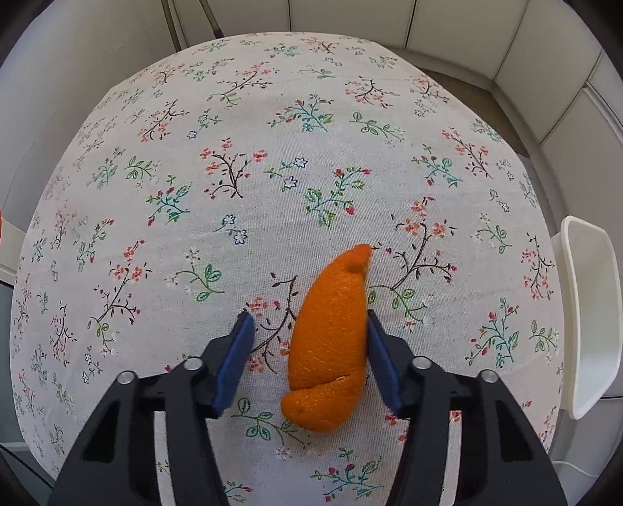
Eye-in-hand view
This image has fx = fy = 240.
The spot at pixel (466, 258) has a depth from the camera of 136 millimeters.
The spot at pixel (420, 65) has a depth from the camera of 657 millimeters.
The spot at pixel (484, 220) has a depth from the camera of 146 millimeters.
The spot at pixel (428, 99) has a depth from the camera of 198 millimeters.
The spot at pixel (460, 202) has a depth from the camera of 150 millimeters.
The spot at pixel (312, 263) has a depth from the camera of 135 millimeters.
